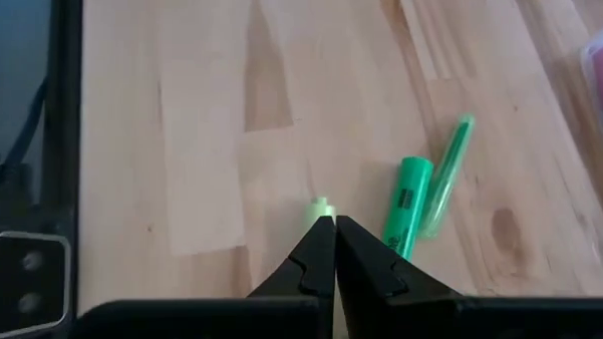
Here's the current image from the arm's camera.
sensor-to-thin green pen located at (448, 173) distance: 19cm
line length point (295, 78) to the thin green pen located at (448, 173): 11cm
point (87, 117) ↔ point (356, 131) distance: 17cm
est. distance point (322, 61) to point (31, 175): 18cm
